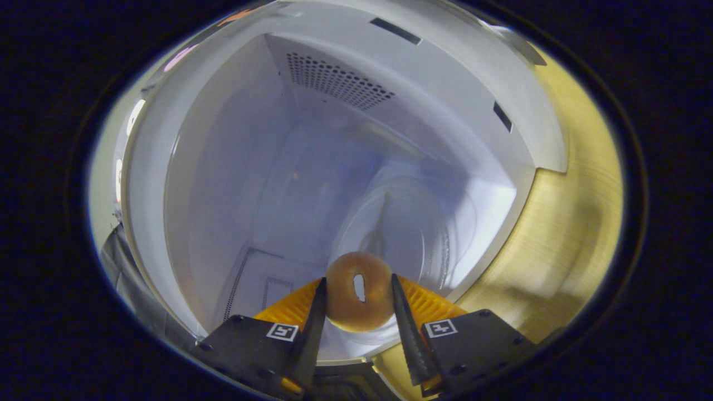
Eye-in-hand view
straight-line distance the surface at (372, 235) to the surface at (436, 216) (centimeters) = 9
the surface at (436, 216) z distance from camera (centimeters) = 15
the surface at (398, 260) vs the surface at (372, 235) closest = surface at (398, 260)
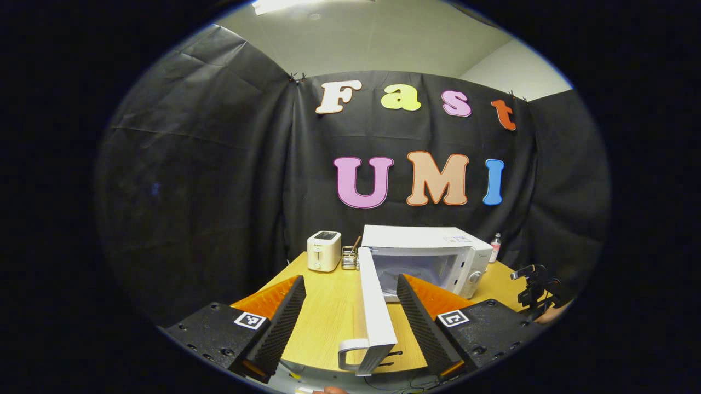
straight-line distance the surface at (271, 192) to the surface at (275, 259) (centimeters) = 42
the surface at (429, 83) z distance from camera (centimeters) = 77
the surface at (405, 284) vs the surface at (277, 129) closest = surface at (405, 284)
